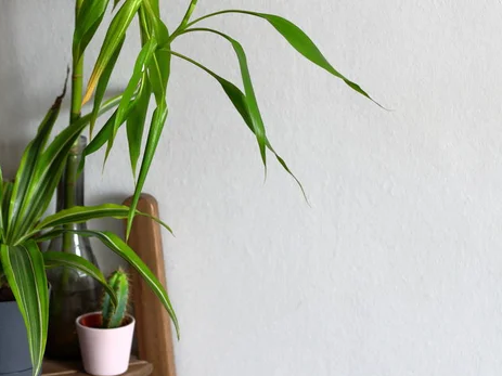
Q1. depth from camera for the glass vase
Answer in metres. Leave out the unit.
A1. 1.28

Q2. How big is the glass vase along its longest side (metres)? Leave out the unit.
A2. 0.29

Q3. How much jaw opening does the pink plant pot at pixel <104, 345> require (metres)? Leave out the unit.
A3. 0.08

